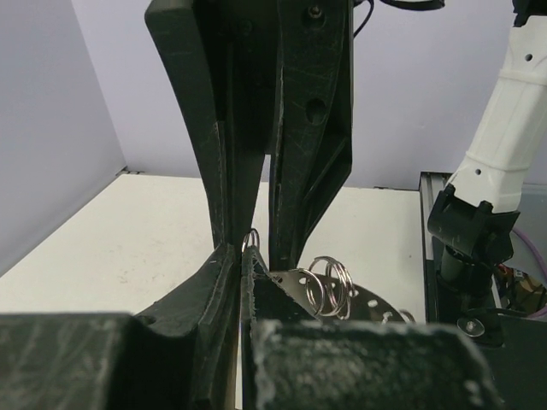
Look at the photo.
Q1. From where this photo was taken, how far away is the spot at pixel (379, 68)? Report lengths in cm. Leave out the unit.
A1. 68.6

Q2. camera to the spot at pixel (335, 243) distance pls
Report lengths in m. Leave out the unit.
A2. 0.630

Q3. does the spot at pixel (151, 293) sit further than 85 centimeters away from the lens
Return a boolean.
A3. False

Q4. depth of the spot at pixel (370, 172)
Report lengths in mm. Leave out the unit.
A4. 806

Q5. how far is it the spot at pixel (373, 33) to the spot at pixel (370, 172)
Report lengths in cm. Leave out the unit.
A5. 27.7

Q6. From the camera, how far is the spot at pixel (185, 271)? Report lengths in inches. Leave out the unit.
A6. 23.9

